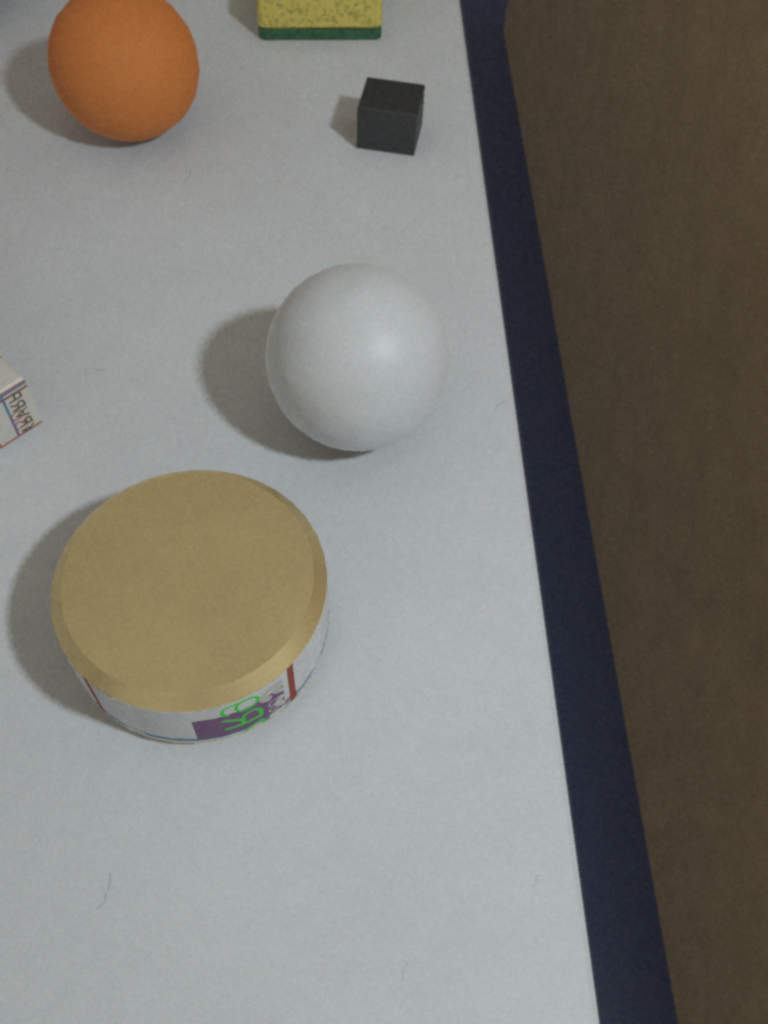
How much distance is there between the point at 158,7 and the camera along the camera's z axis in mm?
425

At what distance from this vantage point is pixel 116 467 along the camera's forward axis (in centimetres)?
36.1

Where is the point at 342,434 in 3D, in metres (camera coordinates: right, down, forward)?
(-0.014, -0.027, 0.334)

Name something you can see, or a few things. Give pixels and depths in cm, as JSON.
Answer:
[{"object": "block", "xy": [390, 116], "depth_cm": 44.8}]

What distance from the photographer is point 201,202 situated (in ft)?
1.451

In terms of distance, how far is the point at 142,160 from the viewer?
457 mm

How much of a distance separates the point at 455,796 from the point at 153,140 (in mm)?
341

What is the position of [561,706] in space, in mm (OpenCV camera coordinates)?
(218, 238, 1188)

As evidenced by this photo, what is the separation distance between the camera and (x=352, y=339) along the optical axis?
1.038ft

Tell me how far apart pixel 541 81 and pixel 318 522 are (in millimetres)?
1484

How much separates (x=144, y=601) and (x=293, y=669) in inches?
1.95

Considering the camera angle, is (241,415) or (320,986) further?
(241,415)

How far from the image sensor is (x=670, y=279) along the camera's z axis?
100.0 cm

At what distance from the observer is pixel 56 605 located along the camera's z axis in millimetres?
293

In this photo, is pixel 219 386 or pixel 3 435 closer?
pixel 3 435

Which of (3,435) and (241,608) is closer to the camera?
(241,608)

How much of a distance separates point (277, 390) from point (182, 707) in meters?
0.117

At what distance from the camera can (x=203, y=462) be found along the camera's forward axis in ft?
1.193
